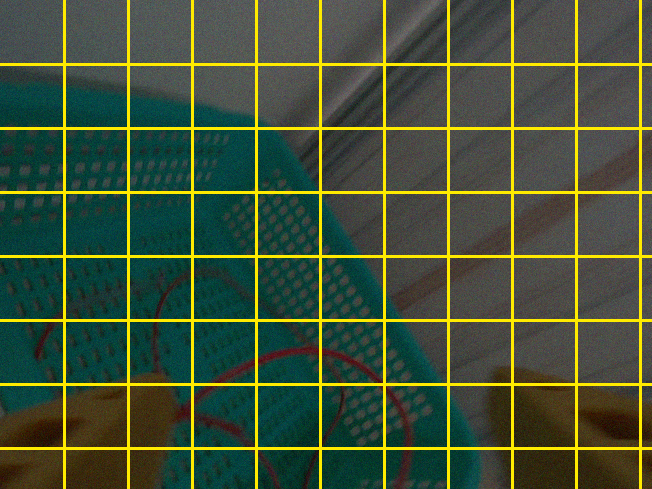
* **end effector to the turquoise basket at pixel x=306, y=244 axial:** 26 centimetres.
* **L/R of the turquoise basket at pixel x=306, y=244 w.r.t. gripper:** Left.
